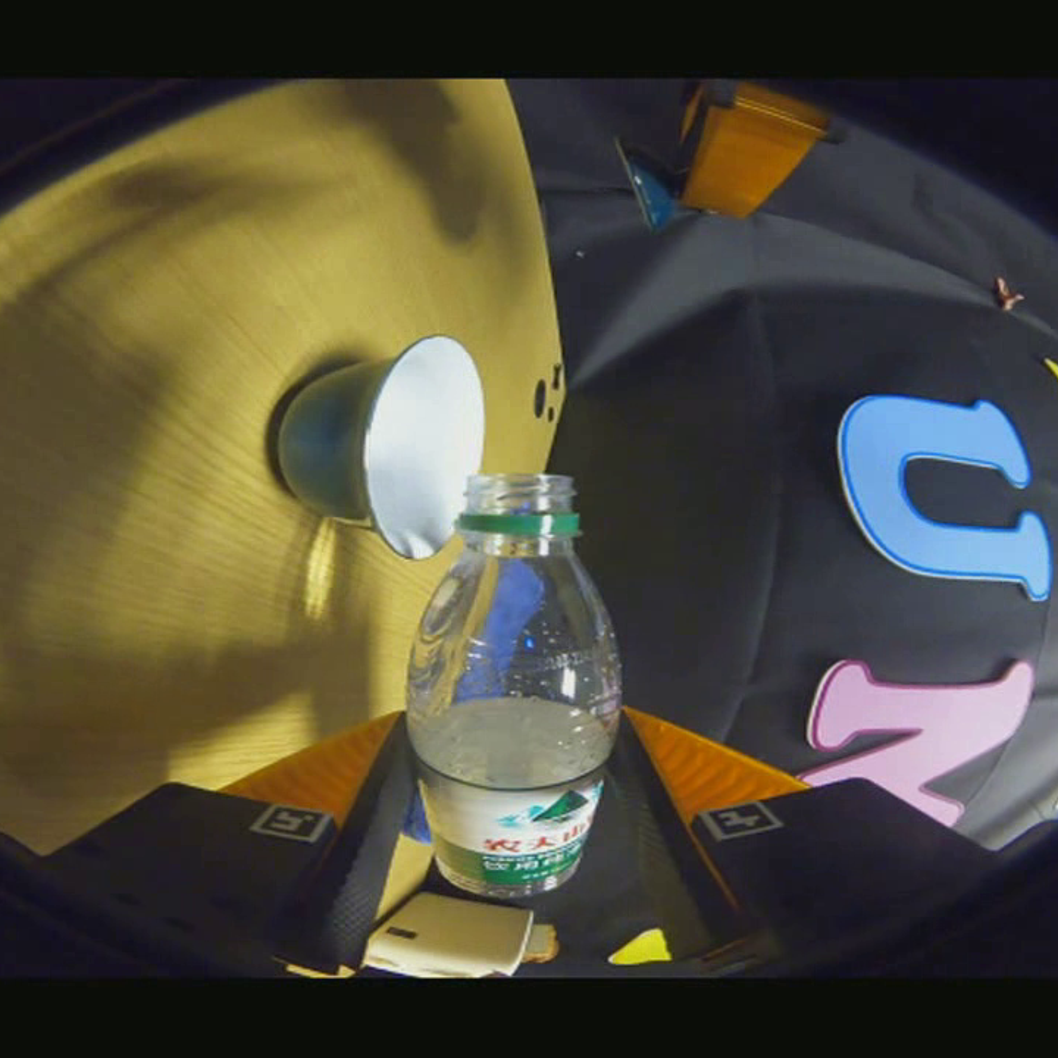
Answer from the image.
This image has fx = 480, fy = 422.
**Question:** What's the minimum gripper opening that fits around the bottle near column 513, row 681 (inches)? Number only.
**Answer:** 2.2

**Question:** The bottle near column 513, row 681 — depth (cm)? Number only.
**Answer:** 11.3

